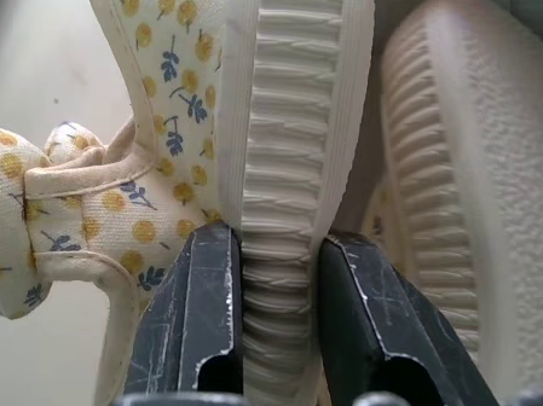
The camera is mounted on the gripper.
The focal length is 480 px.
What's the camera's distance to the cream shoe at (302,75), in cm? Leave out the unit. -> 8.4
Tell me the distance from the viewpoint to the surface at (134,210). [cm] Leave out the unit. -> 12.0
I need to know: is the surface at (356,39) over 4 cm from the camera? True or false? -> true
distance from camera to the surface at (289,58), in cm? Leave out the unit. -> 8.4
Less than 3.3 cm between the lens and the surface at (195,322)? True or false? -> false
